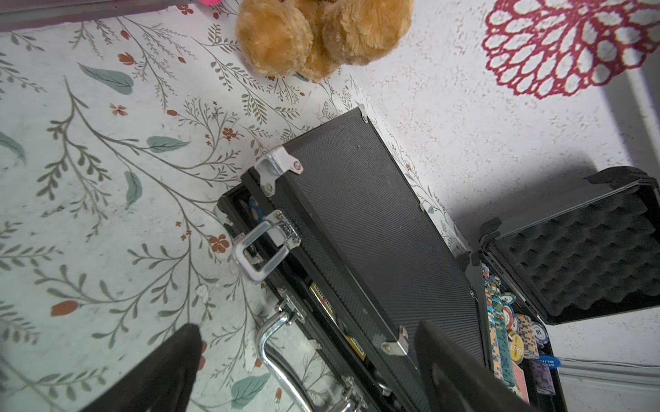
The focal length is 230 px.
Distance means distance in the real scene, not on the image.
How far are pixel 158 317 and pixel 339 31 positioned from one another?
26.1 cm

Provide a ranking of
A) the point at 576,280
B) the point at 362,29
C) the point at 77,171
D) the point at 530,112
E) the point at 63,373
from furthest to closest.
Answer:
the point at 576,280, the point at 530,112, the point at 362,29, the point at 77,171, the point at 63,373

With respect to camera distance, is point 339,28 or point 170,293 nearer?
point 170,293

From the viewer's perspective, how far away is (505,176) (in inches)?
17.52

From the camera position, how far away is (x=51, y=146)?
14.8 cm

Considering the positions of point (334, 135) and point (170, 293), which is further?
point (334, 135)

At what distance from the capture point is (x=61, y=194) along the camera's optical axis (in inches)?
5.66

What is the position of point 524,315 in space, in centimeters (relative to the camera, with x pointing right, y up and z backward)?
(44.0, -21.6, -48.1)

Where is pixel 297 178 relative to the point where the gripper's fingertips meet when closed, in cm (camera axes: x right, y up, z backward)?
(-1.1, 6.7, -6.1)

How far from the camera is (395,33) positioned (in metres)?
0.197

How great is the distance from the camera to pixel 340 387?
8.43 inches

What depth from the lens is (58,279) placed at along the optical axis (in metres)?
0.132

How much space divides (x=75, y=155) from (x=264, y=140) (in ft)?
0.487

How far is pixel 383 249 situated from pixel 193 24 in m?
0.292

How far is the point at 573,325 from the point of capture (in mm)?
576

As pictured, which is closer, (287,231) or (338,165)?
(287,231)

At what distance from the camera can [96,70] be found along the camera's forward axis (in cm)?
17.7

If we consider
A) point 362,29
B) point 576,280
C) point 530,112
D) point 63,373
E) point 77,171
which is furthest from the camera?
point 576,280

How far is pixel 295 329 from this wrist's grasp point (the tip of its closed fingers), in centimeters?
12.4

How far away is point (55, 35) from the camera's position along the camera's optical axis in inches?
6.64

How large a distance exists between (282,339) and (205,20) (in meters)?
0.321

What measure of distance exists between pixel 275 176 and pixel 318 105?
22.1 cm

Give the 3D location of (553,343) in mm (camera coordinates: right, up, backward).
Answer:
(663, -359, -637)

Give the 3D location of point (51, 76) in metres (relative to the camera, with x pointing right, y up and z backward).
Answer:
(-0.182, 0.083, -0.159)

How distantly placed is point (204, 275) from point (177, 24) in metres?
0.237

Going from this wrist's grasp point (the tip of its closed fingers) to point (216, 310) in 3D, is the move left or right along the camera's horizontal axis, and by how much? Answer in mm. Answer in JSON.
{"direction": "left", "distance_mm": 74}

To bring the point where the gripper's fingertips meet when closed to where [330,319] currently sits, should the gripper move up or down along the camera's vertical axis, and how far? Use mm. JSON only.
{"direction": "down", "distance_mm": 30}
